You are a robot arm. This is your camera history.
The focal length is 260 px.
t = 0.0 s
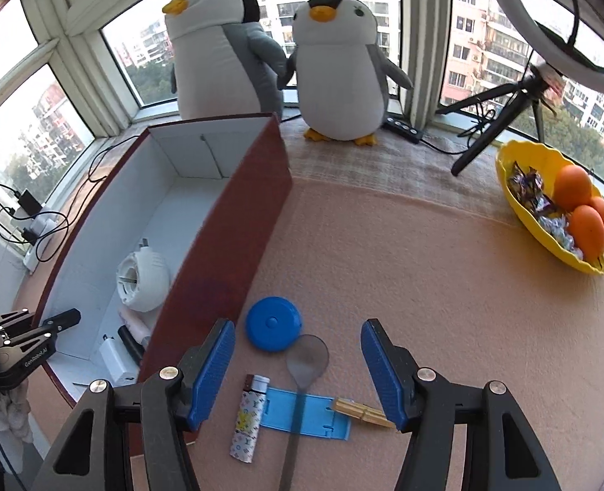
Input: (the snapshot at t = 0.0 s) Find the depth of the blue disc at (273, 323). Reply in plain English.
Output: The blue disc at (273, 323) sits 21.6 cm from the camera.
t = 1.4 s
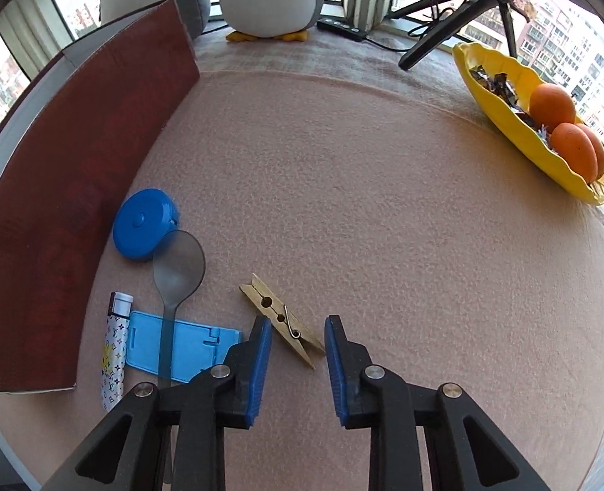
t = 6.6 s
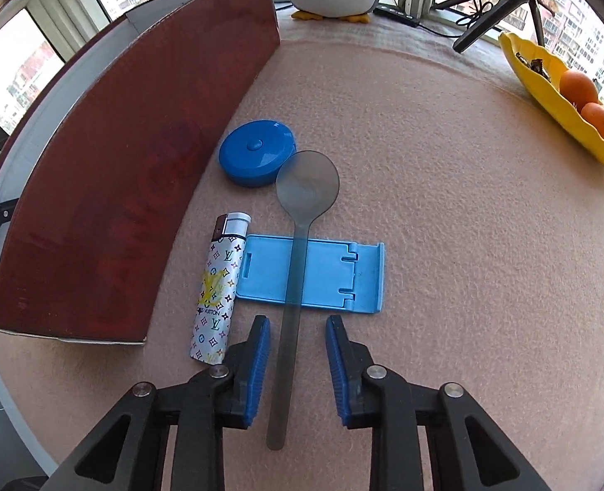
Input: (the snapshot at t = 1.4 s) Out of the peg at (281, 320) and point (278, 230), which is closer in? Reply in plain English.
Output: For the peg at (281, 320) versus point (278, 230), closer to the camera is the peg at (281, 320).
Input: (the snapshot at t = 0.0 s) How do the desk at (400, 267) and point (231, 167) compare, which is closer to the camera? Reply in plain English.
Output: Measured from the camera, the closer of the desk at (400, 267) and point (231, 167) is the desk at (400, 267).
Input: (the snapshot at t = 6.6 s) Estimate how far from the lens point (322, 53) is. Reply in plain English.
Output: Point (322, 53) lies at roughly 20.7 cm from the camera.
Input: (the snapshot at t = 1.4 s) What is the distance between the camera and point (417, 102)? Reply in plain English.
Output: Looking through the camera, point (417, 102) is about 19.9 cm away.
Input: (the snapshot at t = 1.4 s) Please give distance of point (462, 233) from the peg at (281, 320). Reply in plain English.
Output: The distance of point (462, 233) from the peg at (281, 320) is about 13.4 cm.
